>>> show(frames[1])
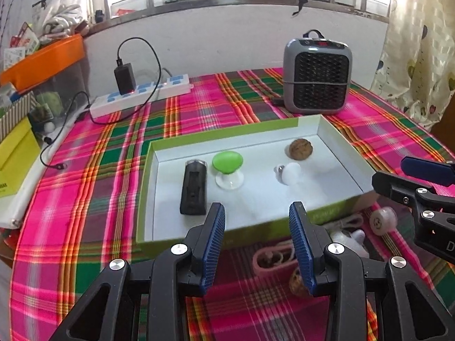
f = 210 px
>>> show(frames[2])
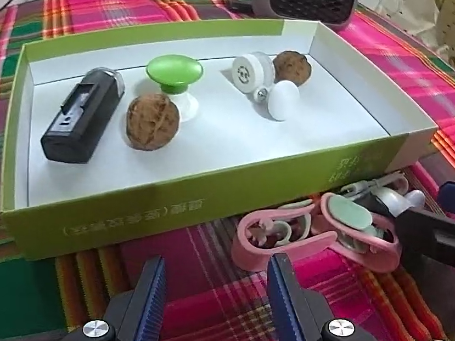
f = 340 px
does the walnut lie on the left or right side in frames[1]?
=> right
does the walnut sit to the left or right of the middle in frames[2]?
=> left
